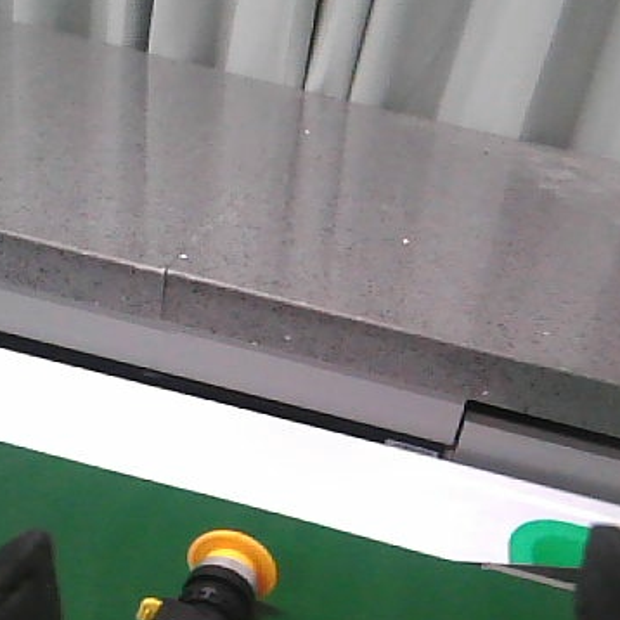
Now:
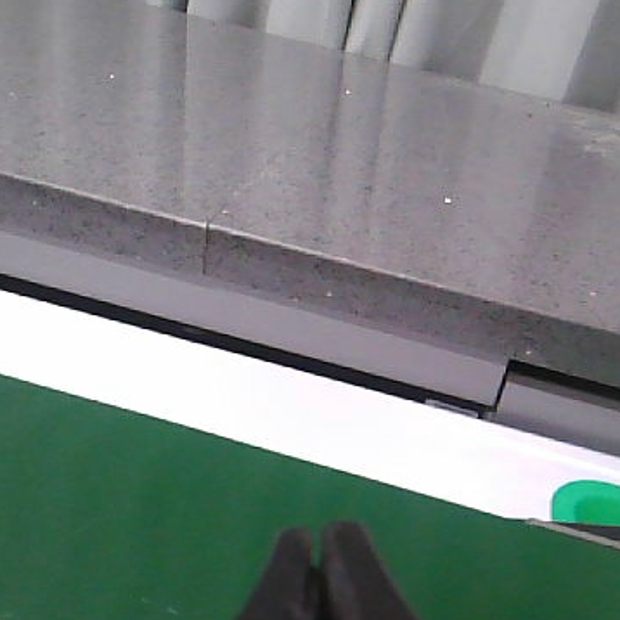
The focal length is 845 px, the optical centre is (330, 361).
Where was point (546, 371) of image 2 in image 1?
[503, 411]
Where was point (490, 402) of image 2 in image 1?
[450, 442]
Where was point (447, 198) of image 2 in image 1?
[405, 239]
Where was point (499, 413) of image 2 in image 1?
[458, 452]
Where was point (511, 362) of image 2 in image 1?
[469, 402]
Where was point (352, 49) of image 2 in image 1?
[311, 88]
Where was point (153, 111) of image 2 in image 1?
[112, 154]
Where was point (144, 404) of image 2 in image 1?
[103, 451]
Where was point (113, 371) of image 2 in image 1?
[71, 418]
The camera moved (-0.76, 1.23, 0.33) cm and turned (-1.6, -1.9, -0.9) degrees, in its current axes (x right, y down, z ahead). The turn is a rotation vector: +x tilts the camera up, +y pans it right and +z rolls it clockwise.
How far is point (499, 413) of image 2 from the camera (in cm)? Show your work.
Same point in image 1: (458, 452)
Lens distortion: small
Without the rotation = (458, 452) rotated by (1.6, 1.9, 0.9) degrees = (485, 431)
Shift in y = 431 - 413 = 18 px
Pixels from centre = 431 - 361 = 70 px
Depth = (focal length * move down - pixels from centre * move ahead) / shift = (845 * 1.23 - 70 * 0.33) / 18 = (1039.35 - 23.1) / 18 = 1016.25 / 18 = 56.5 cm
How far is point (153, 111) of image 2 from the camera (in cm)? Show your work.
Same point in image 1: (112, 154)
Lens distortion: small
Without the rotation = (112, 154) rotated by (1.6, 1.9, 0.9) degrees = (144, 127)
Shift in y = 127 - 111 = 16 px
Pixels from centre = 127 - 361 = -234 px
Depth = (focal length * move down - pixels from centre * move ahead) / shift = (845 * 1.23 - (-234) * 0.33) / 16 = (1039.35 - (-77.22)) / 16 = 1116.57 / 16 = 69.8 cm
